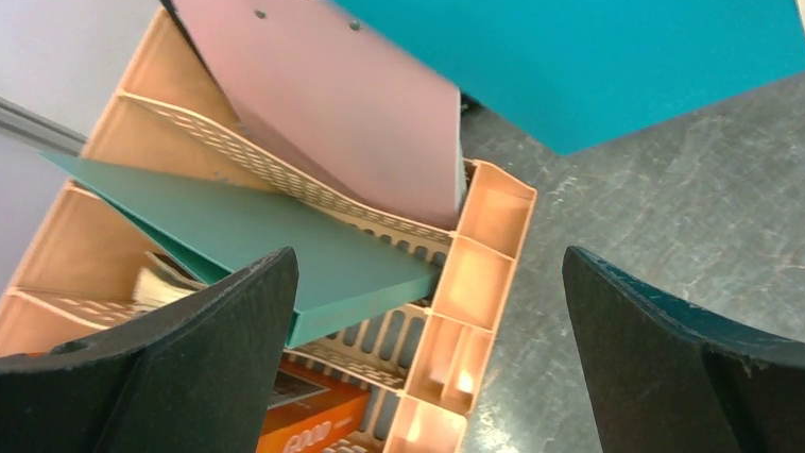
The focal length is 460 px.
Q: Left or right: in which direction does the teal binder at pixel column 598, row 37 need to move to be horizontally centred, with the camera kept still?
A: left
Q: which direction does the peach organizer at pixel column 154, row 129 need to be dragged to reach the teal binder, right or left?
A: right
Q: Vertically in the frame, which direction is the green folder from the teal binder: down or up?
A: down
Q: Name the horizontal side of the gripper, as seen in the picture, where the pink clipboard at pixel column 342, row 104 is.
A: left
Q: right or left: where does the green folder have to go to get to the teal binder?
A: right
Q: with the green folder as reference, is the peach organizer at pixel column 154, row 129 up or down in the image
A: up
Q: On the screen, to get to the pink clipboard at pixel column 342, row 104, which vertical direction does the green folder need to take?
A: up
